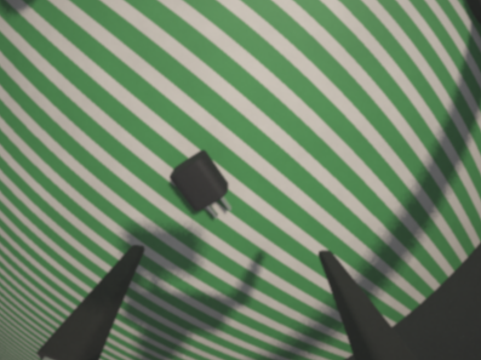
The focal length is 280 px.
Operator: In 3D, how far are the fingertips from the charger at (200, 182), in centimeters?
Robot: About 6.8 cm straight-line.
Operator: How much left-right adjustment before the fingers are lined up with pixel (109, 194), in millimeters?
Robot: About 109 mm to the left.
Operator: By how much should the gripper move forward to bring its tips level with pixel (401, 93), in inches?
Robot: Approx. 3.5 in.
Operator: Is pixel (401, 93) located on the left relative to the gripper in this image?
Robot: No.
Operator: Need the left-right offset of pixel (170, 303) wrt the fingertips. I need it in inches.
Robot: Just about 2.7 in to the left.
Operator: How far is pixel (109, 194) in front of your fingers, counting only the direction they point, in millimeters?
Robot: 87 mm ahead.
